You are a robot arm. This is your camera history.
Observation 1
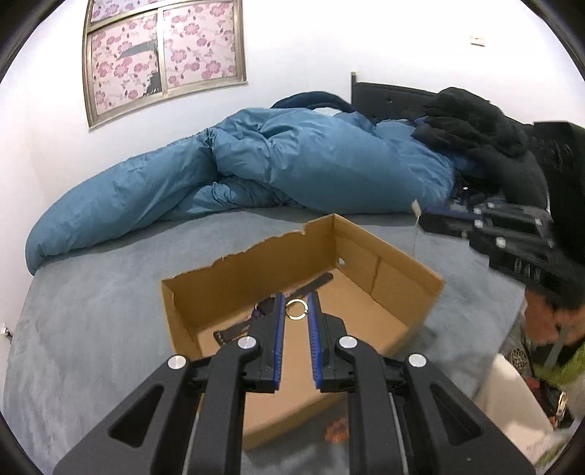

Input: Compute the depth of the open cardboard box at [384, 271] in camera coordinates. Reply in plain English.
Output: The camera is separated from the open cardboard box at [384, 271] by 0.320 m.
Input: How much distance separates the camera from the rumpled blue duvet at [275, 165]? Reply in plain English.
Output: The camera depth at the rumpled blue duvet at [275, 165] is 0.502 m.
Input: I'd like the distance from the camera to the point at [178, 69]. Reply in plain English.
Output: The photo places the point at [178, 69] at a depth of 1.243 m.
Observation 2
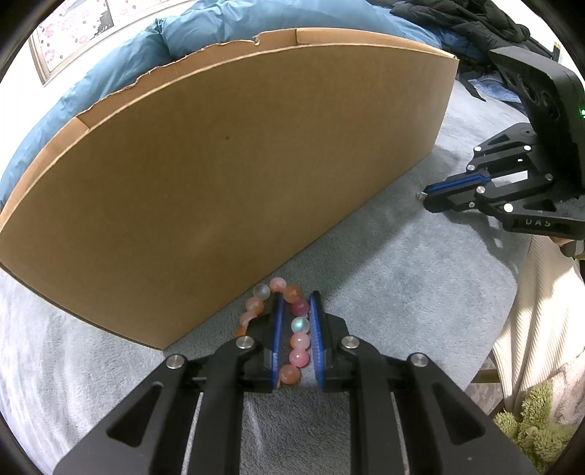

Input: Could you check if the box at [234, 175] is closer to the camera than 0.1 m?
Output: yes
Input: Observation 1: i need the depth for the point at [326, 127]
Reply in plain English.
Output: The point at [326, 127] appears at a camera distance of 0.497 m.
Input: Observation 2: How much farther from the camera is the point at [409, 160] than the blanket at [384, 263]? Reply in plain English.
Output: The range offset of the point at [409, 160] beyond the blanket at [384, 263] is 0.030 m.
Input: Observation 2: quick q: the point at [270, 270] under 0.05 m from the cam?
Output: no
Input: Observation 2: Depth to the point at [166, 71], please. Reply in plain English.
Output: The photo places the point at [166, 71] at a depth of 0.156 m.
